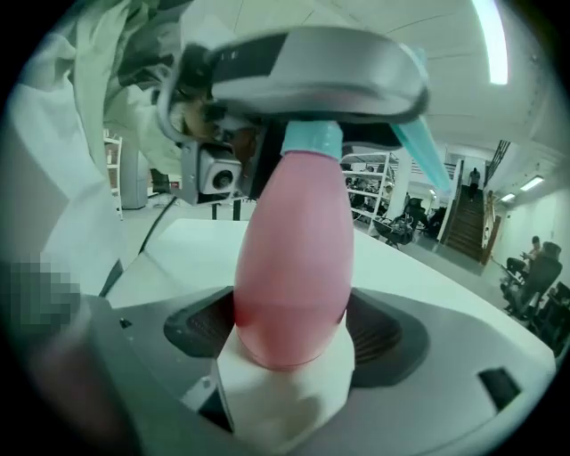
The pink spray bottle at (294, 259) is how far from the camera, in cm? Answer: It's roughly 5.4 cm from the lens.
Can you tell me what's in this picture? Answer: A gripper holds a pink bottle with a teal neck over a white table, in a large room with shelves, office chairs, a staircase and a few people in the background.
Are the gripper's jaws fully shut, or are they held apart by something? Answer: Partly open, around a bottle
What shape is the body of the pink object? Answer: It is a rounded, elongated shape that narrows towards the teal neck.
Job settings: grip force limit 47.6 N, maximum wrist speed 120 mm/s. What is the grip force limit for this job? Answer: 47.6 N
